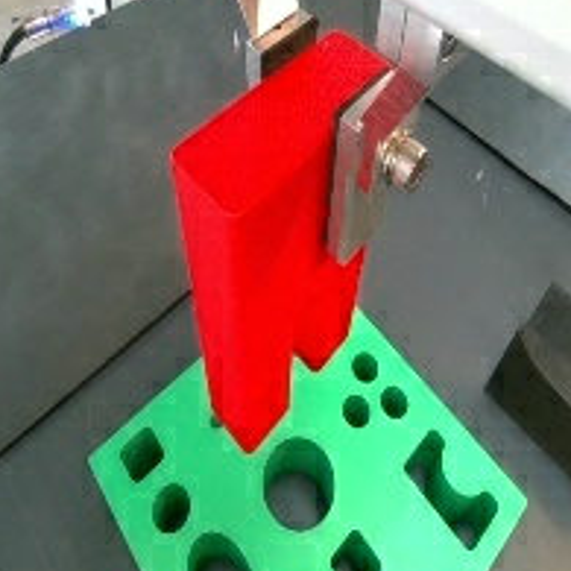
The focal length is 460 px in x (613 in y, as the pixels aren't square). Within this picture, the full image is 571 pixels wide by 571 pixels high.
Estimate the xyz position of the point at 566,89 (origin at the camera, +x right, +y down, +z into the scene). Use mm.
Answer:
(41, -22, 67)

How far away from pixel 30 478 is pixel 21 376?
0.08 metres

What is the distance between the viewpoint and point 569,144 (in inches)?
21.80

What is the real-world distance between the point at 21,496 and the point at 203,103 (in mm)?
414

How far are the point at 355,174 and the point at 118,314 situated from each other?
379 millimetres

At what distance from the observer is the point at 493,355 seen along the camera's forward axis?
1.474ft

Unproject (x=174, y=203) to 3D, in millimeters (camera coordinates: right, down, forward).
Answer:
(-128, -71, 530)

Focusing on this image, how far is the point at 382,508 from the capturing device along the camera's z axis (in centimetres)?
32.7

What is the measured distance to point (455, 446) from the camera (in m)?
0.35

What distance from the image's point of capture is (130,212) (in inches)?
20.51

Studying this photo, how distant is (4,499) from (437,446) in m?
0.35

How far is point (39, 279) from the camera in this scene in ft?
1.55

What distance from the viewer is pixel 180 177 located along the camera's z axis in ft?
0.39

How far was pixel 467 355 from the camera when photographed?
448 millimetres

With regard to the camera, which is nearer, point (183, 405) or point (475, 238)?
point (183, 405)

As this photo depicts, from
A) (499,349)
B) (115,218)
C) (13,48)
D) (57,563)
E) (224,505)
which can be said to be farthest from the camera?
(13,48)

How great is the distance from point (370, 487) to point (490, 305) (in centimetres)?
23.0

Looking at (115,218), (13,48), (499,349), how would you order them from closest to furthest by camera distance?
1. (499,349)
2. (115,218)
3. (13,48)

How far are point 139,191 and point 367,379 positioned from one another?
1.026 ft

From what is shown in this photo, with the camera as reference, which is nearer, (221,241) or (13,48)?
(221,241)

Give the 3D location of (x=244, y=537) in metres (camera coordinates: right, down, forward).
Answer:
(-0.028, 0.130, 0.314)

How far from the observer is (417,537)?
317 millimetres

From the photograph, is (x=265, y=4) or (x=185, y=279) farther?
(x=185, y=279)
